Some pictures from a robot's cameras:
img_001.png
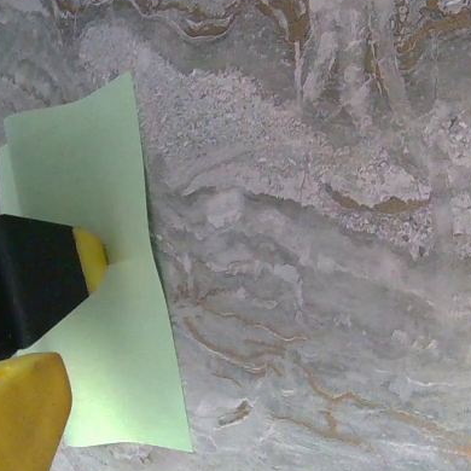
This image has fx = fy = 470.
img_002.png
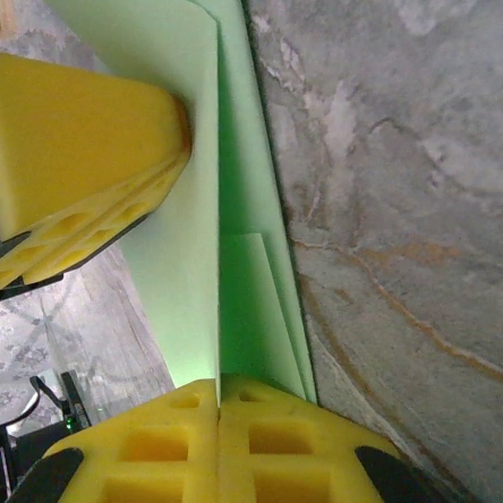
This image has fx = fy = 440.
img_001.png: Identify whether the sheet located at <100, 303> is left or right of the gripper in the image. Left, as far as I can tell.
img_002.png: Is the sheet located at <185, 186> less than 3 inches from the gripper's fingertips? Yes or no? yes
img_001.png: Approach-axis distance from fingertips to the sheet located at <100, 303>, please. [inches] Looks like 5.9 inches.
